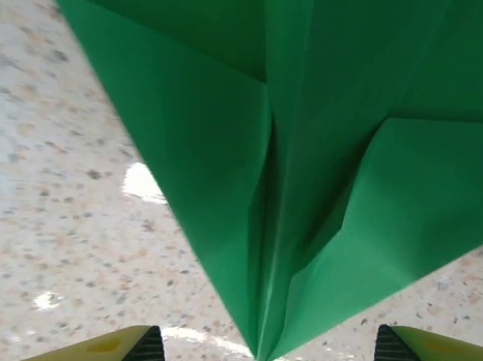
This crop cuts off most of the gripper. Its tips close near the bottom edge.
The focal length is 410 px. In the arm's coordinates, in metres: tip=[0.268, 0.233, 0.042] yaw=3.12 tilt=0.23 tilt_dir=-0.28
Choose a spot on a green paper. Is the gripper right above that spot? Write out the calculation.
Green paper: at (447, 43)
Going straight down, the gripper lands at: (289, 282)
Gap right in the image ≈ 0.035 m
Gap up in the image ≈ 0.064 m
Image right, in the arm's axes = (cos(yaw), sin(yaw)) = (cos(3.12), sin(3.12)) = (-1.000, 0.022)
Image up, in the arm's axes = (-sin(yaw), cos(yaw)) = (-0.022, -1.000)
Move = gap right * image right + gap up * image up = 0.035 * (-1.000, 0.022) + 0.064 * (-0.022, -1.000) = (-0.036, -0.063) m
New position = tip + move = (0.268, 0.233) + (-0.036, -0.063) = (0.232, 0.170) m
Distance to move = sqrt((-0.036)^2 + (-0.063)^2) = 0.073 m
Lined up (within 0.02 m)? 0.073 >= 0.02, so no
